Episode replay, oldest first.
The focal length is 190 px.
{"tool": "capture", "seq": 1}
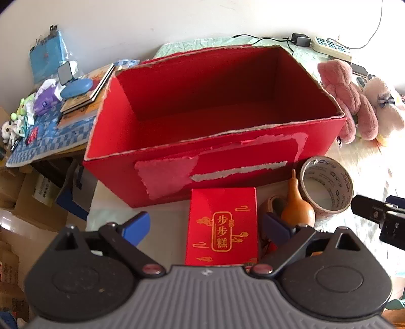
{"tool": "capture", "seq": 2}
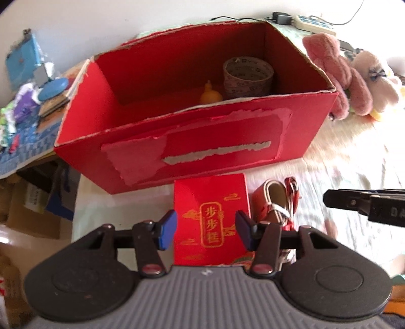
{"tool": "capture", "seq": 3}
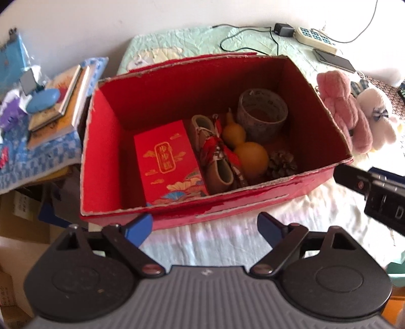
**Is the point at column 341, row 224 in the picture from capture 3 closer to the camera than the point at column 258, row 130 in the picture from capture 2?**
no

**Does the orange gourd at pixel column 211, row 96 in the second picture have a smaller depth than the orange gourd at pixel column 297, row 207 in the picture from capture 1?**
no

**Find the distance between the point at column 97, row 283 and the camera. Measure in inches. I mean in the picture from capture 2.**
2 inches

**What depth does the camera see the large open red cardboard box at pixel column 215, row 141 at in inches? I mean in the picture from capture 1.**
6 inches

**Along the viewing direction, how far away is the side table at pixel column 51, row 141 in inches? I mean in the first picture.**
15 inches

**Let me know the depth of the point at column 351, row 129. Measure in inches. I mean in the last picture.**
10 inches

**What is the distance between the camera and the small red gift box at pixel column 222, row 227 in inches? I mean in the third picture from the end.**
8 inches

